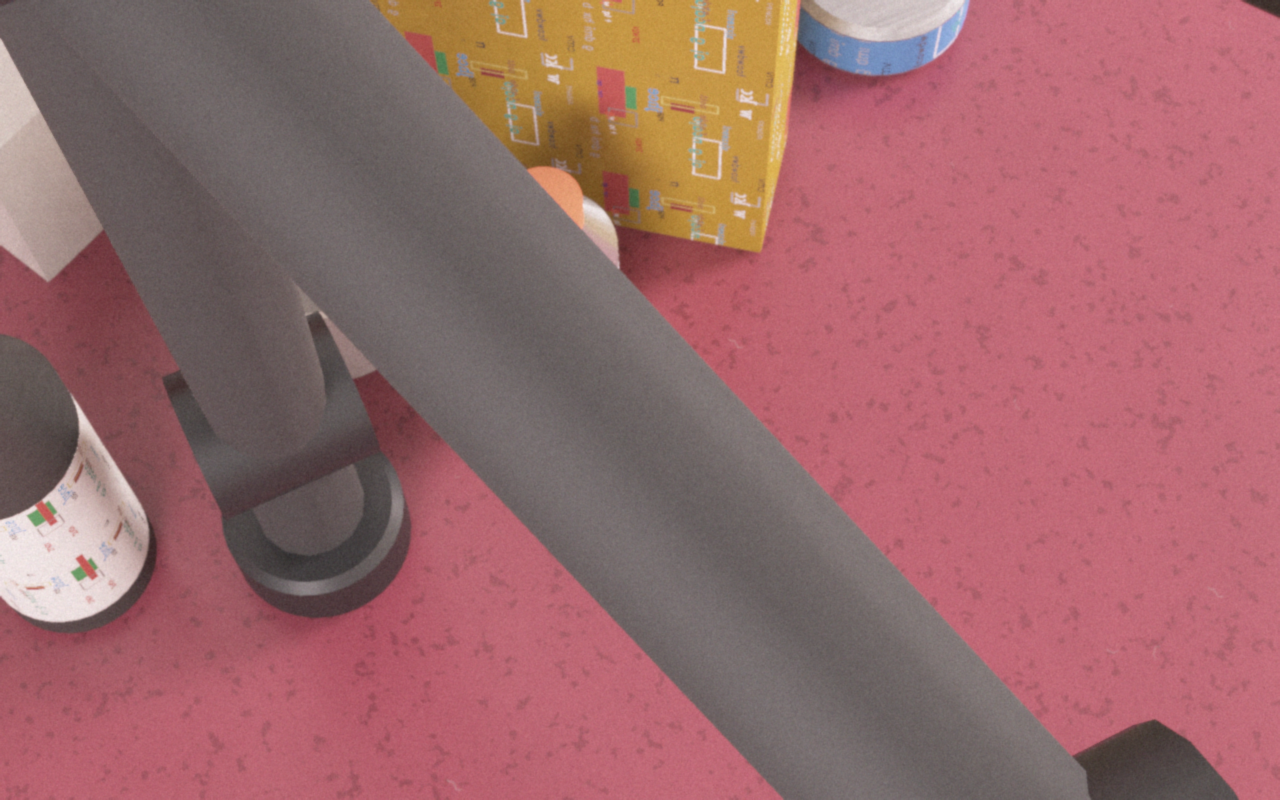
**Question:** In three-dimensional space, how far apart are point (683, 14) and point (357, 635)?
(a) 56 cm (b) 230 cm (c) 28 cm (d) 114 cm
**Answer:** (c)

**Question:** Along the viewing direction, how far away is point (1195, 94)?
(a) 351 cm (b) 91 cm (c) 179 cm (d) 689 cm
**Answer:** (b)

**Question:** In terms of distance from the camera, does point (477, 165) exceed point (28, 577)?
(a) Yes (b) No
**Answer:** (b)

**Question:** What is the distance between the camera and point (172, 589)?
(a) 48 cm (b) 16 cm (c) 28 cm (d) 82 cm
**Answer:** (d)

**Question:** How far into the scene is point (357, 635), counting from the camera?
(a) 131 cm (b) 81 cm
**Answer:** (b)

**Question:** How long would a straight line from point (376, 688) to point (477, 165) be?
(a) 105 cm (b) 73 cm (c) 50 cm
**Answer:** (c)

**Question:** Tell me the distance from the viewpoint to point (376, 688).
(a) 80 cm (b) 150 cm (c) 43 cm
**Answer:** (a)

